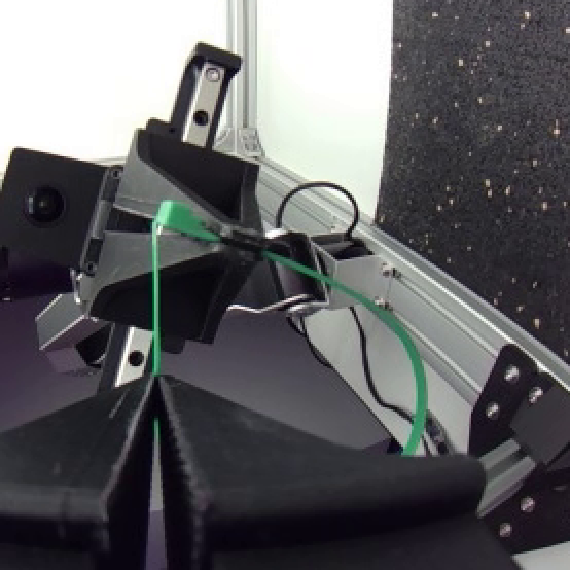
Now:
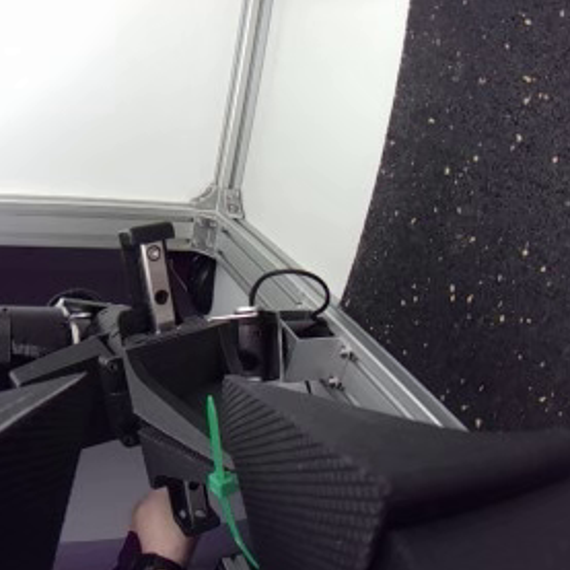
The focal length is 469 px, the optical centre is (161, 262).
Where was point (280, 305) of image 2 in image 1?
[313, 229]
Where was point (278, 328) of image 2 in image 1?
[314, 252]
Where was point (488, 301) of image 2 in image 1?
[527, 190]
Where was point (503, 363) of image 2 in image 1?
[553, 253]
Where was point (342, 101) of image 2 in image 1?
[342, 16]
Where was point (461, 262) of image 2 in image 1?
[492, 153]
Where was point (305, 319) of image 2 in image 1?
[341, 242]
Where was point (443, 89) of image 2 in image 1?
out of view
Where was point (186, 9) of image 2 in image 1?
out of view
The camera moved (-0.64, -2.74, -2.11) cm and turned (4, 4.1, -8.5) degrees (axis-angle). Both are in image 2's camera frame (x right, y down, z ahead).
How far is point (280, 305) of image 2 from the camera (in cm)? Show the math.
In image 1: (313, 229)
Lens distortion: too large to triangulate
Depth ≈ 60.3 cm
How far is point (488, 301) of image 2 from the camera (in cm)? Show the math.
In image 1: (527, 190)
Lens distortion: too large to triangulate
Depth ≈ 31.7 cm
